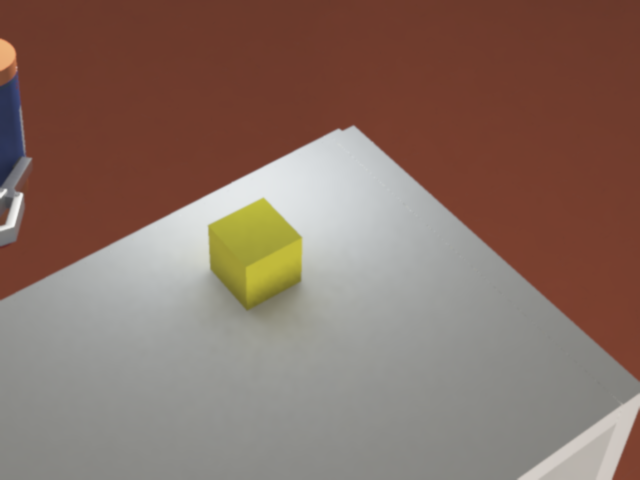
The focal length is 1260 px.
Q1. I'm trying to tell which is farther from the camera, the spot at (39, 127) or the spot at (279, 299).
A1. The spot at (39, 127) is more distant.

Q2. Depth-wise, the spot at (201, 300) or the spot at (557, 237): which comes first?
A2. Pretty sure it's the spot at (201, 300).

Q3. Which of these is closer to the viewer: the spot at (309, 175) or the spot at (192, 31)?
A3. The spot at (309, 175) sits closer.

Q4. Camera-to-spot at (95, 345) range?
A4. I'd estimate 66 centimeters.

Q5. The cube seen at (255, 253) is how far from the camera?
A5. Looks like 66 centimeters.

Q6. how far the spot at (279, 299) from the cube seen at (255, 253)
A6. approx 4 centimeters

